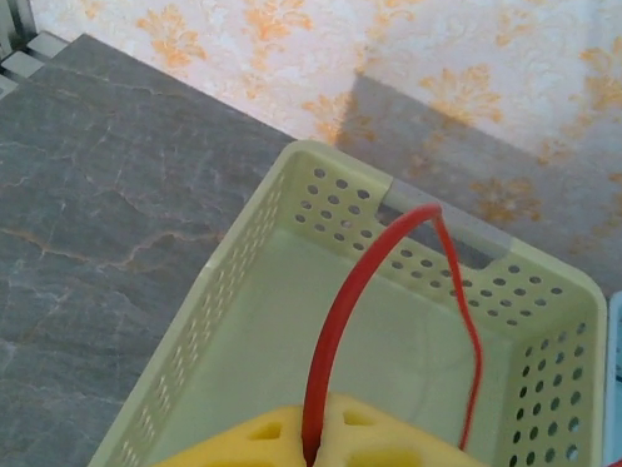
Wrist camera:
Find which of the spot at (x=277, y=130) and the spot at (x=6, y=163) lies farther from the camera. Answer: The spot at (x=277, y=130) is further away.
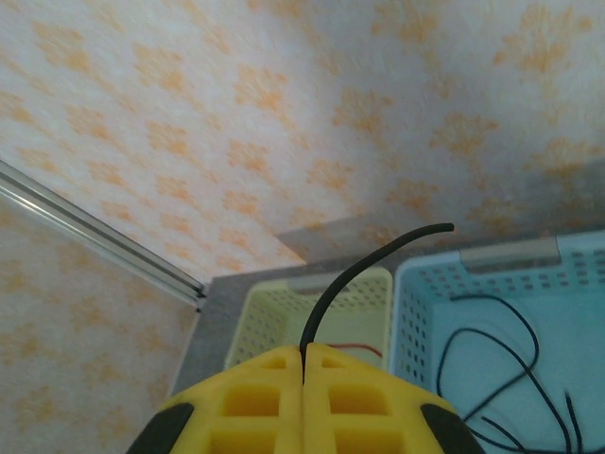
Find which of the spot at (x=22, y=334) and the spot at (x=182, y=136) lies farther from the camera. Answer: The spot at (x=22, y=334) is further away.
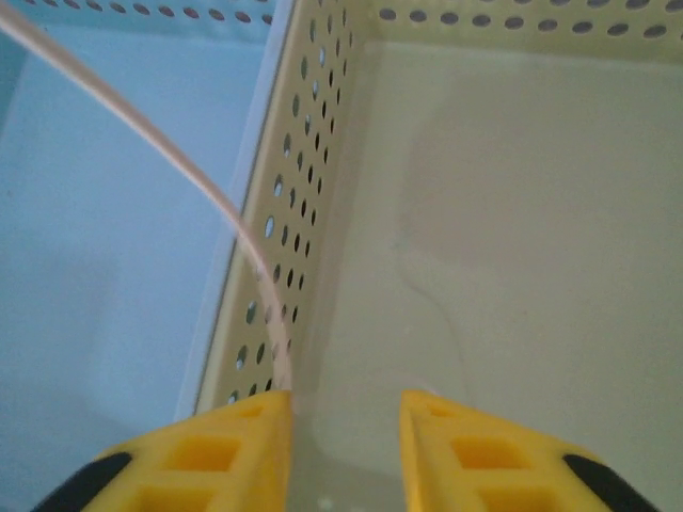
Find which of the spot at (x=21, y=265) and the spot at (x=427, y=435) lies farther from the camera. Answer: The spot at (x=21, y=265) is further away.
